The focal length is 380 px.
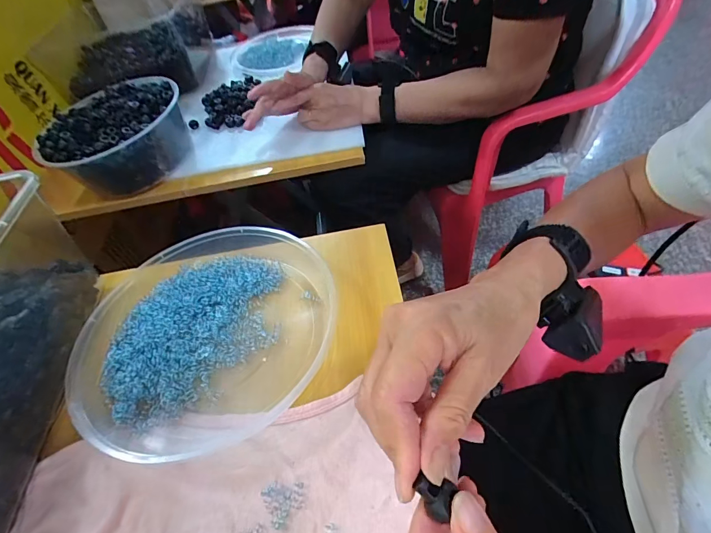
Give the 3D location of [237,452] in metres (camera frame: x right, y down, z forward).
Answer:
(-0.092, 0.145, 0.295)

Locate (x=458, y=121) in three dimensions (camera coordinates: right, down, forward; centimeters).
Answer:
(16.8, -23.6, 61.4)

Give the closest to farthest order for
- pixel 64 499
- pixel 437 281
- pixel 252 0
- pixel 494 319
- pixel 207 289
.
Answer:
1. pixel 494 319
2. pixel 64 499
3. pixel 207 289
4. pixel 437 281
5. pixel 252 0

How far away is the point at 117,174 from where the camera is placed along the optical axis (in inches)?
22.83

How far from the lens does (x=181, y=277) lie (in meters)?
0.395

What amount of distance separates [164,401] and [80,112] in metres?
0.559

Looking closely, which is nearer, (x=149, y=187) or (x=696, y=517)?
(x=696, y=517)

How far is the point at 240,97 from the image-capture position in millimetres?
706

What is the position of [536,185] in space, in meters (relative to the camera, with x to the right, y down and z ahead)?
(0.372, -0.166, 0.775)

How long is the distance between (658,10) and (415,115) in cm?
37.3

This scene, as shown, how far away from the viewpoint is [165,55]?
0.750 m

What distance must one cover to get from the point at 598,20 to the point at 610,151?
0.752 meters

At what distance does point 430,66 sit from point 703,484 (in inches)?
27.31

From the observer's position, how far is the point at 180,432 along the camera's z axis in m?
0.307

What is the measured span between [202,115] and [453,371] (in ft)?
2.347

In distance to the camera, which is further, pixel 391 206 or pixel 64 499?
pixel 391 206

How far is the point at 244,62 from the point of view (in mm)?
845

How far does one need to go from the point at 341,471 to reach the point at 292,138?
53.4 cm

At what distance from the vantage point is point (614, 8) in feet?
1.974

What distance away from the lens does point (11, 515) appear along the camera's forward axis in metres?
0.282

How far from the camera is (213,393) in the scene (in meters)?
0.327

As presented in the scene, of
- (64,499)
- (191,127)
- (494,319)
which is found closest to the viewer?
(494,319)
